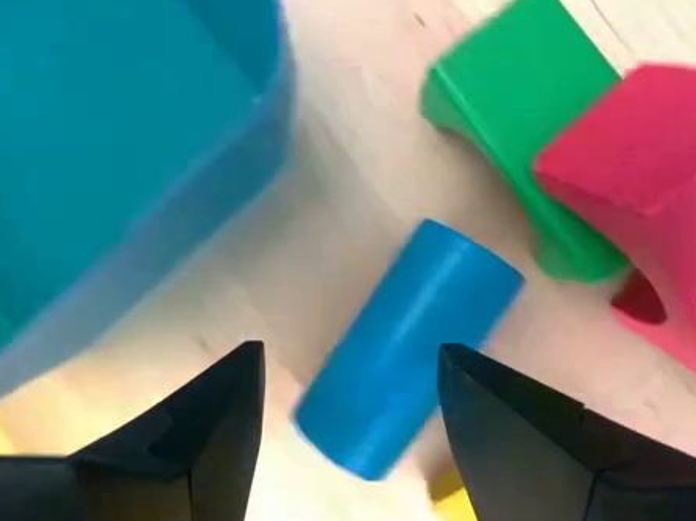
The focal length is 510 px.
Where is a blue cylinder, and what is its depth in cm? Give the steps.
Location: (448, 289)
Edge pixels: (332, 459), (478, 245)
Span in pixels = √((478 - 332)² + (459 - 245)²) = 259 px
Physical span ≈ 6.1 cm
Depth = focal length · physical span / span in pixels = 510 · 6.1 / 259 = 12.0 cm
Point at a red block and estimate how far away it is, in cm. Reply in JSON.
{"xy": [667, 164], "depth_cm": 8.1}
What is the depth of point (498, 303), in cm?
11.7
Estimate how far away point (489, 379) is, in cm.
8.5
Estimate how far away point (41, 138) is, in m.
0.15
